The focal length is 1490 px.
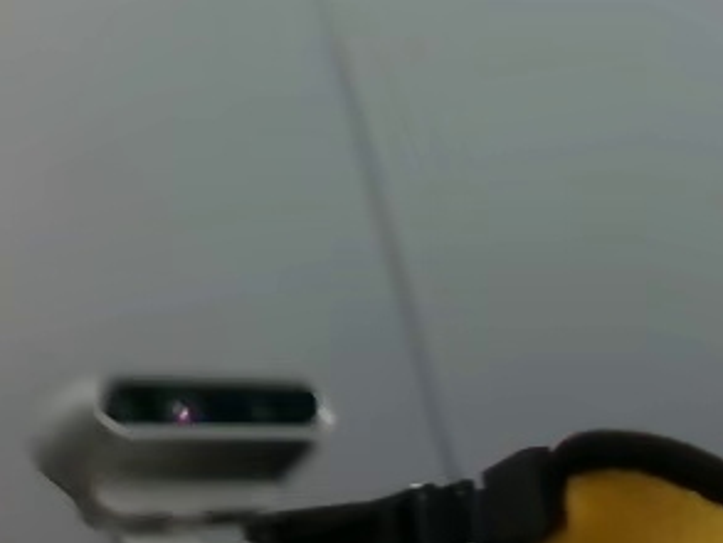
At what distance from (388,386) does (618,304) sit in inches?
5.62

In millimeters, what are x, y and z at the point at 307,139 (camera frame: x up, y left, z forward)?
(73, 30, 831)

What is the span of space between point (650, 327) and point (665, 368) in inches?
1.00

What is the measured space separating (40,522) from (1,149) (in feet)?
0.626

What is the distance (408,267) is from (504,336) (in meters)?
0.067

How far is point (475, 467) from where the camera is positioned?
32.34 inches

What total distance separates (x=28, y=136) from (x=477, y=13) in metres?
0.260

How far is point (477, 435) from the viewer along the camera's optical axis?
825 mm

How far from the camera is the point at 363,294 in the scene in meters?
0.824

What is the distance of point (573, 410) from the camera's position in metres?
0.838

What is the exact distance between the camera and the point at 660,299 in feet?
2.816

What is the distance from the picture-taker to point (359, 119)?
2.751ft

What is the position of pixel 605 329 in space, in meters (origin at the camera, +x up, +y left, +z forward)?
(-0.034, -0.139, 0.849)

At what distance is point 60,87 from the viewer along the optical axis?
2.656 feet

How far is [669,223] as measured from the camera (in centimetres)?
86.6

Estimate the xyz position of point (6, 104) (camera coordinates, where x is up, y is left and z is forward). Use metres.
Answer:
(0.088, 0.185, 0.802)

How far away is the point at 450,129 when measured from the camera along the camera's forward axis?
848mm

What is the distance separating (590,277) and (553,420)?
85 millimetres
